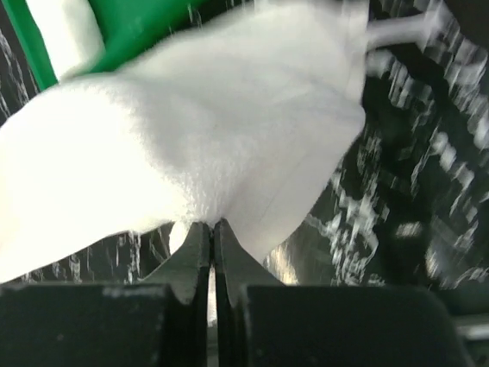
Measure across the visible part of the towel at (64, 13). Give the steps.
True size ≈ 7.6 cm
Opposite edges: (37, 25), (89, 3)
Size in pixels = sqrt((89 - 37)^2 + (25 - 3)^2) = 56 px
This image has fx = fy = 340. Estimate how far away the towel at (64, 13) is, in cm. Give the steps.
Distance from the camera = focal length * true size / size in pixels = 340 * 7.6 / 56 = 46.1 cm
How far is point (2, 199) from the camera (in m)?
0.317
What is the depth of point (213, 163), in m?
0.174
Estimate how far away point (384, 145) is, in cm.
34.4
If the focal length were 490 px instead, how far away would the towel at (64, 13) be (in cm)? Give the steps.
Distance from the camera = focal length * true size / size in pixels = 490 * 7.6 / 56 = 66.5 cm
